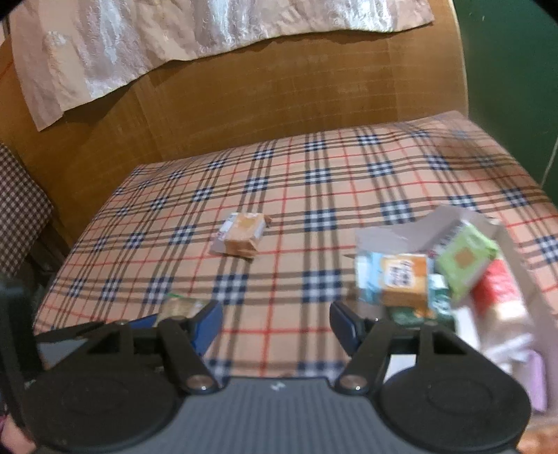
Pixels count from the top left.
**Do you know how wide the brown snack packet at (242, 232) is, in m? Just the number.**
0.054

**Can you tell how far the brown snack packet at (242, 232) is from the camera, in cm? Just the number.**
30.2

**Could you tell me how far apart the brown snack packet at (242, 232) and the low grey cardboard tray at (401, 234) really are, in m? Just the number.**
0.176

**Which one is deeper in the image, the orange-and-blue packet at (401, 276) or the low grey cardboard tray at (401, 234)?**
low grey cardboard tray

